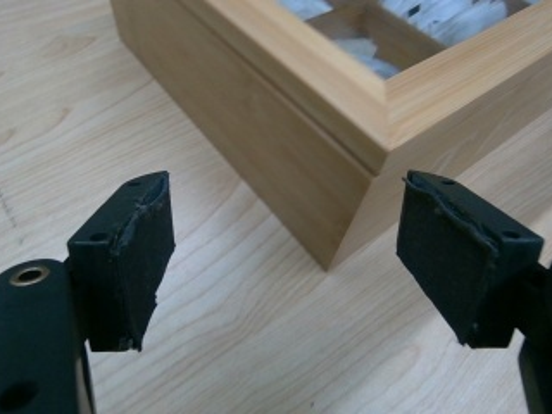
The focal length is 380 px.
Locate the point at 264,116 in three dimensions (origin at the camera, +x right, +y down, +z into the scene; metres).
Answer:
(-0.005, -0.039, 0.160)

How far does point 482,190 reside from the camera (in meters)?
0.221

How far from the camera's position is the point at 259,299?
17.2 centimetres

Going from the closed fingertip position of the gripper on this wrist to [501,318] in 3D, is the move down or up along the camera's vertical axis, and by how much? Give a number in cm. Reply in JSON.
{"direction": "down", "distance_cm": 2.1}

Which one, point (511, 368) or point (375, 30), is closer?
point (511, 368)

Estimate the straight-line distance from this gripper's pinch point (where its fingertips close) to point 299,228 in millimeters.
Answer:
73

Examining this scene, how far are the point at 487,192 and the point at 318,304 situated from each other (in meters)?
0.125

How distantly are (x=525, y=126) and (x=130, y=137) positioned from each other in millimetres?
257

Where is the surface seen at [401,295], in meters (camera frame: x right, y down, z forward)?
(0.059, 0.042, 0.180)

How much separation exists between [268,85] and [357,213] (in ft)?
0.199

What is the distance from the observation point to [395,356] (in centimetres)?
16.4

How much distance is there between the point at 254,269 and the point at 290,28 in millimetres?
107

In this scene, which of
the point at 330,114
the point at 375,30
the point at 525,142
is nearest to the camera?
the point at 330,114

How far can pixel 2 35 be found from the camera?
0.870 ft

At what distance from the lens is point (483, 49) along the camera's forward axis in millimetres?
148

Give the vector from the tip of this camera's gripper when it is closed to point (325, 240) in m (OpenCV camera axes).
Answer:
(0.016, 0.013, 0.057)

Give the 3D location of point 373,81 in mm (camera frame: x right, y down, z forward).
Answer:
(34, -43, 131)

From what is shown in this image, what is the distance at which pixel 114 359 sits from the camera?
0.152m

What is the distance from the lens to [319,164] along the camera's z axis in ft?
0.476

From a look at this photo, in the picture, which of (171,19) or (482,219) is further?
(171,19)

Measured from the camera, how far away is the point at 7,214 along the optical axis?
0.184 m

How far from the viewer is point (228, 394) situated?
0.490 ft

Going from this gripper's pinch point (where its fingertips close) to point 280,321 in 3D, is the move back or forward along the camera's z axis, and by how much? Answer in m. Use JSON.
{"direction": "forward", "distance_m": 0.055}

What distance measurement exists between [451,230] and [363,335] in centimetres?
9.8

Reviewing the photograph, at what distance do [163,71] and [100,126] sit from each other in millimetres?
51

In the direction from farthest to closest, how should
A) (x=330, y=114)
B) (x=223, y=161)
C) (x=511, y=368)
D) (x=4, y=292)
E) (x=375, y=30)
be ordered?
(x=223, y=161), (x=375, y=30), (x=511, y=368), (x=330, y=114), (x=4, y=292)

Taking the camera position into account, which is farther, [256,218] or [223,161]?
[223,161]
